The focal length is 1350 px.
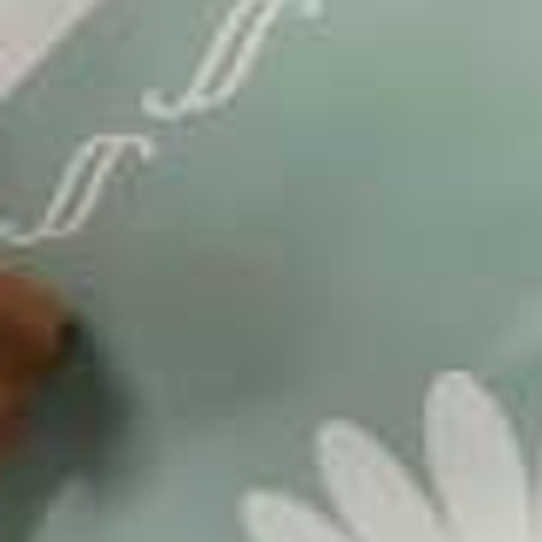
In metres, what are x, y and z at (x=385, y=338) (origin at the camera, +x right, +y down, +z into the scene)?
(0.019, 0.011, 0.222)

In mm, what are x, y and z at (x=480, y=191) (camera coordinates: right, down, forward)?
(32, -12, 212)

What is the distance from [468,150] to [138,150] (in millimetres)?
57

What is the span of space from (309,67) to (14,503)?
0.10m

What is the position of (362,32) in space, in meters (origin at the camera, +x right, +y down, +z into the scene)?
(0.014, -0.036, 0.215)

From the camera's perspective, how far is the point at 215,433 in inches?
9.37

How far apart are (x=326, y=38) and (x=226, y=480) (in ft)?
0.26

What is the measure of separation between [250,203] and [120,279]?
0.03 metres

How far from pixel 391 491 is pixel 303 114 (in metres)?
0.06

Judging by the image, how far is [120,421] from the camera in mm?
245

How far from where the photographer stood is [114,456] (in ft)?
0.81

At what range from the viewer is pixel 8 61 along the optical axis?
244 mm

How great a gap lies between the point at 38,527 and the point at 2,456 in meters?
0.02

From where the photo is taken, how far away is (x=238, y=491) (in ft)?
0.79

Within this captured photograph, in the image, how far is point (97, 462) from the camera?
248mm

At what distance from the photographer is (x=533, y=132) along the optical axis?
0.680ft

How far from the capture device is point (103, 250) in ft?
0.79

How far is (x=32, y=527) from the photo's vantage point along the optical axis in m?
0.26
